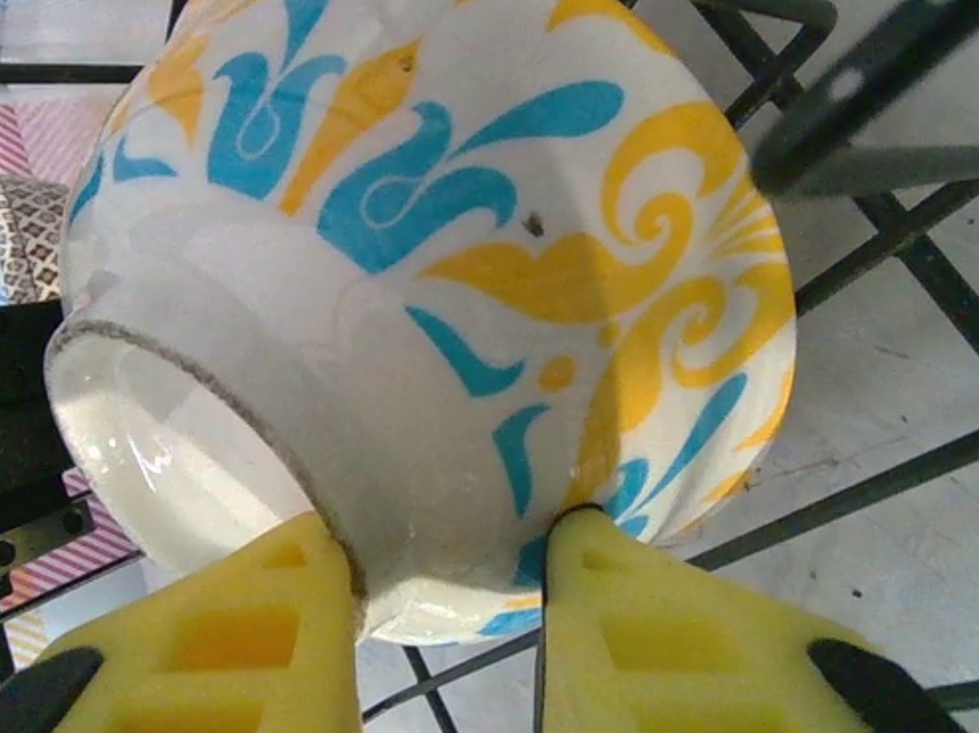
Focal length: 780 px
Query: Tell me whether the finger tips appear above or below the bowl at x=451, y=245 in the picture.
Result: below
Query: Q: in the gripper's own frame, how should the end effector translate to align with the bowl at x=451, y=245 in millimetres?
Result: left 0, up 39
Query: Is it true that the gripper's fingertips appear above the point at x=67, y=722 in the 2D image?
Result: yes
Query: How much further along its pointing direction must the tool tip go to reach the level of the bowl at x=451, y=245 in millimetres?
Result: 6
